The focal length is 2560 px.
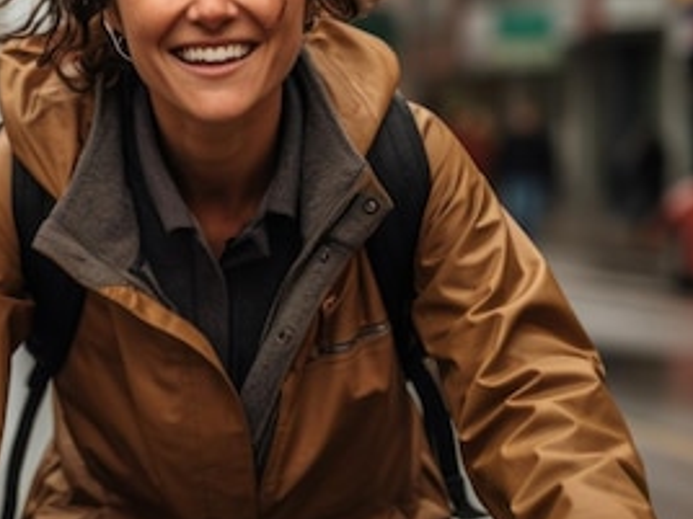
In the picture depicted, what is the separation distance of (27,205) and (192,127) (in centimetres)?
22

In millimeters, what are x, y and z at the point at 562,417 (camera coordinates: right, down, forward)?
(241, 176, 2883)

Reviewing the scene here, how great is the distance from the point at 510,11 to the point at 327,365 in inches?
1705

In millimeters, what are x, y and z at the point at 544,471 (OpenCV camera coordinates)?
(217, 233, 2837)

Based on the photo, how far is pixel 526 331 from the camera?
2984 millimetres

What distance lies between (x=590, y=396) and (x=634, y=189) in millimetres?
31475

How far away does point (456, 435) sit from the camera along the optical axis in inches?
124

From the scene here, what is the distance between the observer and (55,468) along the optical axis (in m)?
3.32

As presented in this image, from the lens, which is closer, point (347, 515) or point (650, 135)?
point (347, 515)

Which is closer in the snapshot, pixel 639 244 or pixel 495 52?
pixel 639 244

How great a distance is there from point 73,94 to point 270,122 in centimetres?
26

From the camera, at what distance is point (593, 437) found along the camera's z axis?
9.45 feet

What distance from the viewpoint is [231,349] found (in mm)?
3065

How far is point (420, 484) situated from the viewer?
3.31 m

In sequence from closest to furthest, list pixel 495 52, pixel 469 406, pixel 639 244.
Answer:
1. pixel 469 406
2. pixel 639 244
3. pixel 495 52

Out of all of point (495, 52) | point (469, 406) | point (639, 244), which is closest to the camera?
point (469, 406)

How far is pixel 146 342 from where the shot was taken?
299 centimetres

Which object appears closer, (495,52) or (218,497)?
(218,497)

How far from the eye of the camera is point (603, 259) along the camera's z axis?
92.9 ft

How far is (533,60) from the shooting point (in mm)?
49118

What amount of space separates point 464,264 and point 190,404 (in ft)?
1.20

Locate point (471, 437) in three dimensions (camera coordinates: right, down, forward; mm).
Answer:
(144, 206, 2970)

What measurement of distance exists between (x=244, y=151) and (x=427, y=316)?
0.98ft
